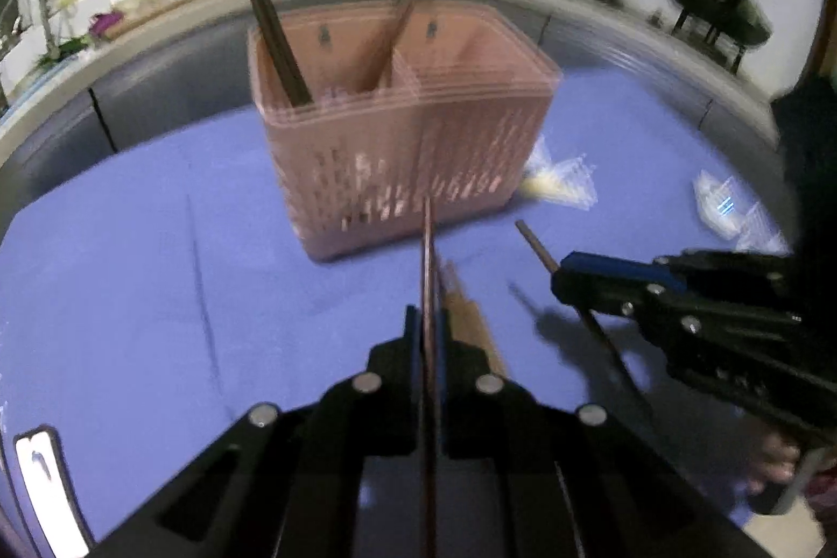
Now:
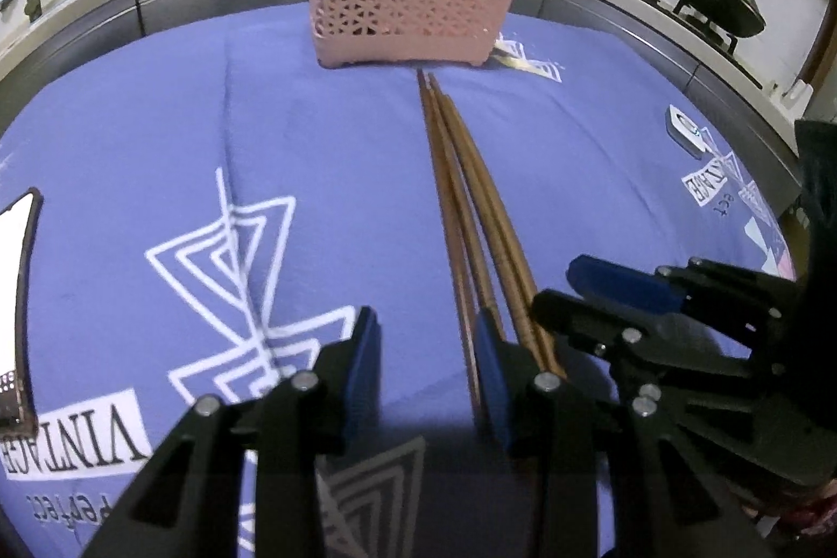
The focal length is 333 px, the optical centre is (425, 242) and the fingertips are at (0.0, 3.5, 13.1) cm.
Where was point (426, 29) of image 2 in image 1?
[433, 194]
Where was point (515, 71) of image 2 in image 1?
[542, 205]
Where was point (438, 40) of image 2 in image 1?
[450, 200]
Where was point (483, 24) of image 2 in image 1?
[505, 164]
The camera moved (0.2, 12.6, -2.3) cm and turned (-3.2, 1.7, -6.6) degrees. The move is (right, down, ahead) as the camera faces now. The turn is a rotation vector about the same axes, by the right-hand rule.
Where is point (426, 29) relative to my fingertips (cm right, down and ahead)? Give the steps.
Match in image 1: (433, 194)
Lens distortion: too large to triangulate
Estimated depth ~ 22.0 cm
Right of the camera ~ 0.1 cm
Down from the camera ~ -16.5 cm
From the fingertips = (right, down, depth) - fingertips = (0.1, -16.5, 22.0) - (0.0, 3.5, 13.1) = (0.1, -20.0, 8.9) cm
If I closed now, would that point be between the fingertips? no
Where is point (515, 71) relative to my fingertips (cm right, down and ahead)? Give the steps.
Match in image 1: (542, 205)
Lens distortion: too large to triangulate
Estimated depth ~ 27.6 cm
Right of the camera ~ 8.5 cm
Down from the camera ~ -16.2 cm
From the fingertips = (right, down, depth) - fingertips = (8.5, -16.2, 27.6) - (0.0, 3.5, 13.1) = (8.5, -19.7, 14.5) cm
If I closed now, would that point be between the fingertips? no
